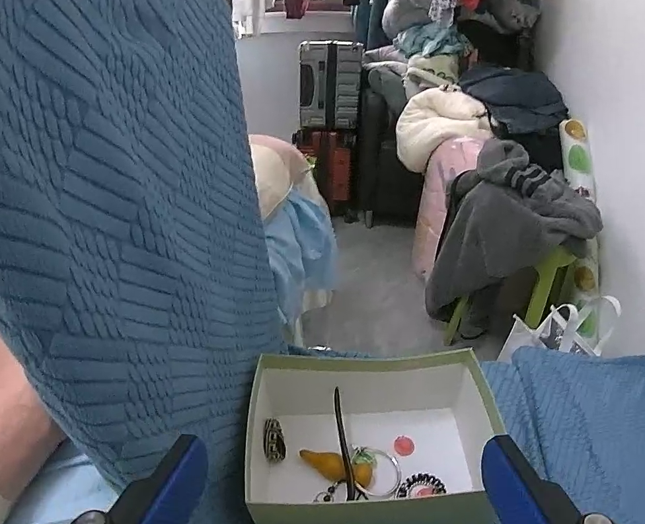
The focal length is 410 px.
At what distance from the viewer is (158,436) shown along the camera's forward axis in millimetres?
231

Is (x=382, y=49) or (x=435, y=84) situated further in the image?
(x=382, y=49)

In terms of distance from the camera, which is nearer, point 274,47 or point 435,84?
point 435,84

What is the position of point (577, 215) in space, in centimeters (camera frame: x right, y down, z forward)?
(58.4, -13.0, 80.8)

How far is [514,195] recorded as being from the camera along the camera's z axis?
0.911 m

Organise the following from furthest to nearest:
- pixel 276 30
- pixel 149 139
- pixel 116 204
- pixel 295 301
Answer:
pixel 276 30, pixel 295 301, pixel 149 139, pixel 116 204

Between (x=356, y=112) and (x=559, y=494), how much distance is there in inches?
68.17

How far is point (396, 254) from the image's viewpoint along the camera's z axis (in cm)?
165.9

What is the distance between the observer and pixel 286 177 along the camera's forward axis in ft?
2.226

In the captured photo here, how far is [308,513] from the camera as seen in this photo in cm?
28.7

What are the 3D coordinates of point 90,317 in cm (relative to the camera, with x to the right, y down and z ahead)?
(-11.8, 2.3, 18.1)

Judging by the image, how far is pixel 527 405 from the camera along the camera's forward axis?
18.69 inches

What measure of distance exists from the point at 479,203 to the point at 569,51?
32.13 inches

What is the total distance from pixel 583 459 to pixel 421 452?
8.86 inches

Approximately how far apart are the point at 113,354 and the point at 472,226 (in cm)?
94.8

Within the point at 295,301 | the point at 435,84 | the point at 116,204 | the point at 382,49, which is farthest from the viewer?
the point at 382,49

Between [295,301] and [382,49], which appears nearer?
[295,301]

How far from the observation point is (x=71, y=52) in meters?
0.161

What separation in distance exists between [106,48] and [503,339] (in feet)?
4.193

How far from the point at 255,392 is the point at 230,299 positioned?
0.319 ft

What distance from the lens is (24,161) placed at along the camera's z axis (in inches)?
5.33

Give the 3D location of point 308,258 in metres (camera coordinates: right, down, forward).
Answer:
(-0.028, -0.008, 0.812)

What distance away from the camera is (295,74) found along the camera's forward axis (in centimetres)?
210.5
